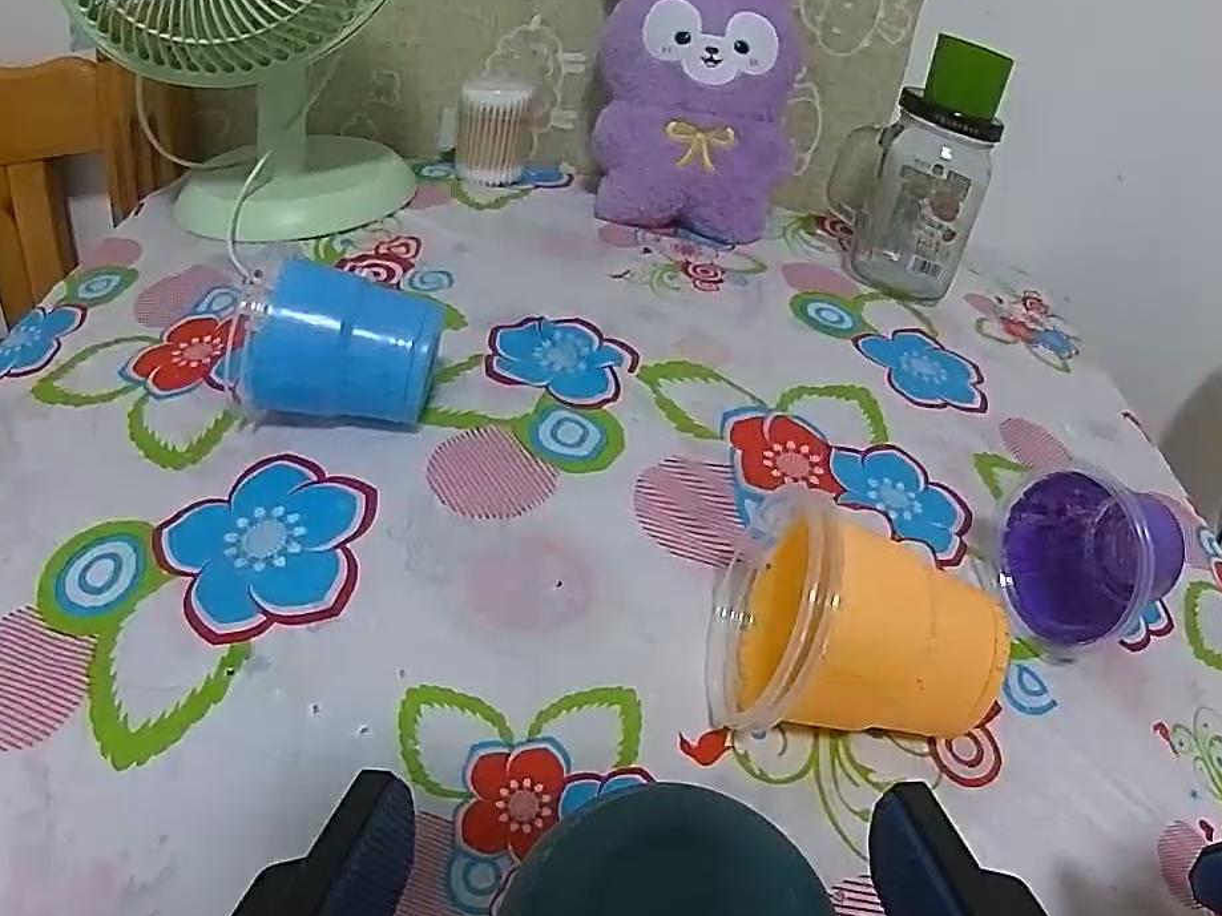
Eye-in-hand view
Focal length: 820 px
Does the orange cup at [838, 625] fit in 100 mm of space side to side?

Yep.

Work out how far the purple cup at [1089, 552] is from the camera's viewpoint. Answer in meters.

It's roughly 0.32 m from the lens.

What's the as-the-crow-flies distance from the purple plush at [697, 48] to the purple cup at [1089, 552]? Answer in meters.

About 0.40 m apart.

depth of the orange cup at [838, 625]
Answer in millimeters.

That's 217 mm.

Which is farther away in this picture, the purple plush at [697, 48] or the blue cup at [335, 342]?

It's the purple plush.

